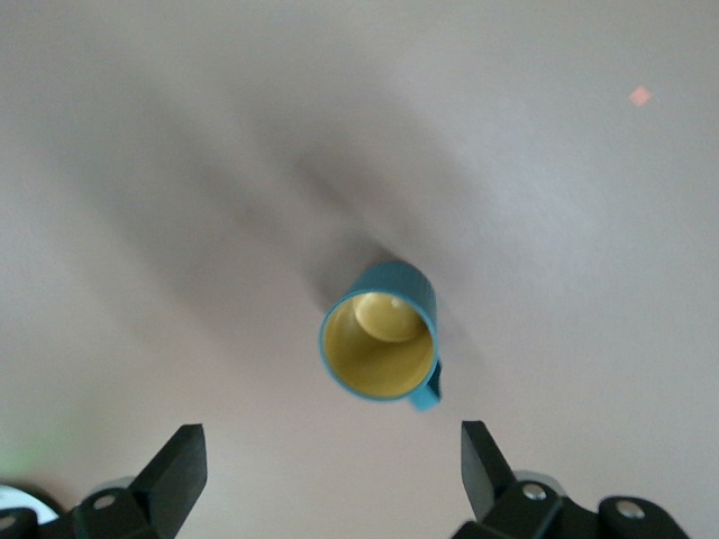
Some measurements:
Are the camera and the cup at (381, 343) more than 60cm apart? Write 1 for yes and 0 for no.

0

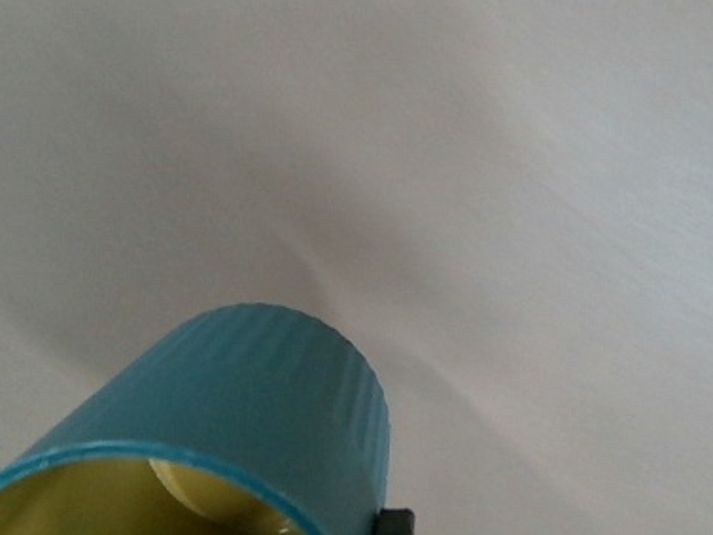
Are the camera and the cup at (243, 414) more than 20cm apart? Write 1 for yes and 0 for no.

0

